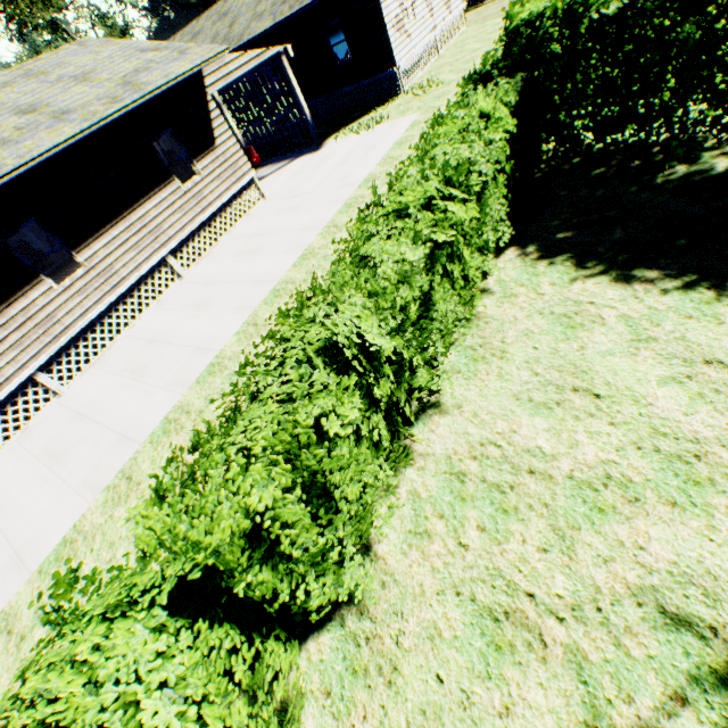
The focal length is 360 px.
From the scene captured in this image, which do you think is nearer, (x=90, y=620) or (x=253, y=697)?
(x=90, y=620)

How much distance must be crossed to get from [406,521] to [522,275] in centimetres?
447

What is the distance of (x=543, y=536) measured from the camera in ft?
12.0

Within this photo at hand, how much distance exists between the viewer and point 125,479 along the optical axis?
6.77 m

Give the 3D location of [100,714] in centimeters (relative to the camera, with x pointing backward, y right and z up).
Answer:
(-206, -149, -199)

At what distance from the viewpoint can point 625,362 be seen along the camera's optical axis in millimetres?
4527

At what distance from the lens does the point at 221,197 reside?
43.6 ft

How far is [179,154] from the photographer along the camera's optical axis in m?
15.1

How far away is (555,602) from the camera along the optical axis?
3.30 meters

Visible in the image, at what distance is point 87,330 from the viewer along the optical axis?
10.5 m

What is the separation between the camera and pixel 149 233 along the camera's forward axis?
37.6 feet

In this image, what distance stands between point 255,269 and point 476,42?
18274mm

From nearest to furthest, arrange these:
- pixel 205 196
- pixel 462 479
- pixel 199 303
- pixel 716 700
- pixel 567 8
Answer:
pixel 716 700
pixel 462 479
pixel 567 8
pixel 199 303
pixel 205 196

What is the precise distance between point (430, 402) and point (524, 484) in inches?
65.5

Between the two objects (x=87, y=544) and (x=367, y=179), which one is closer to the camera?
(x=87, y=544)

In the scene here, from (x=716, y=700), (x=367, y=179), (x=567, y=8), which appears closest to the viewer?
(x=716, y=700)

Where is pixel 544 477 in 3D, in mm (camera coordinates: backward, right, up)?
(-4023, 1993, -1251)

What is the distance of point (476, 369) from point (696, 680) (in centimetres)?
358

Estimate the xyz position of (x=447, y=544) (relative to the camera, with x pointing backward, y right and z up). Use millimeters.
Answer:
(-3959, 909, -1961)

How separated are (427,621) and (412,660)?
1.12ft

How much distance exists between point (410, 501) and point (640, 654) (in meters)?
2.34

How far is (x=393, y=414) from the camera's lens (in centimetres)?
439

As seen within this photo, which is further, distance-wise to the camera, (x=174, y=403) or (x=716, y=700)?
(x=174, y=403)
